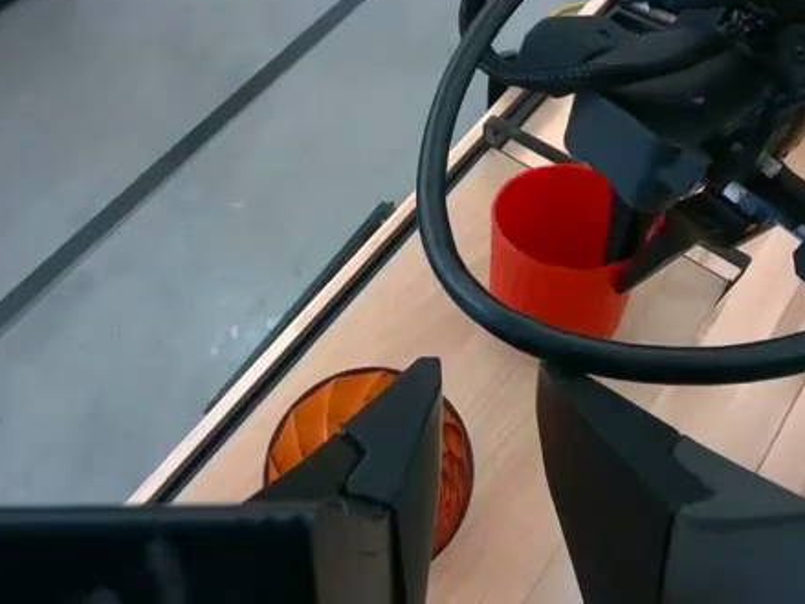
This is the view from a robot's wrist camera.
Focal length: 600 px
Compared with the jaws, the orange ribbed cup at (318, 413) is off to the left.
The distance from the camera to the orange ribbed cup at (318, 413) is 0.269 m.
Judging by the wrist camera, the tool tip reaches alignment with the orange ribbed cup at (318, 413) by moving down.
